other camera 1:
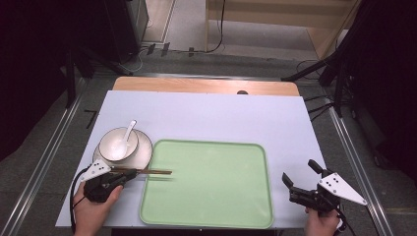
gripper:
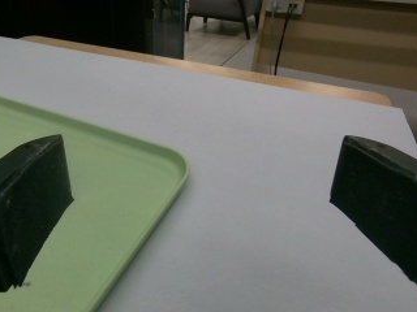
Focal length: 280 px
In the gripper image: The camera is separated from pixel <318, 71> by 143.7 cm.
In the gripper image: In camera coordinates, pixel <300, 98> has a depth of 41.5 cm.
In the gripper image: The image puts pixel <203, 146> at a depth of 30.3 cm.
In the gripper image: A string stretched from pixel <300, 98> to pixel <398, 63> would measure 118.1 cm.
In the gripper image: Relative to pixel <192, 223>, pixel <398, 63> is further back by 108.9 cm.
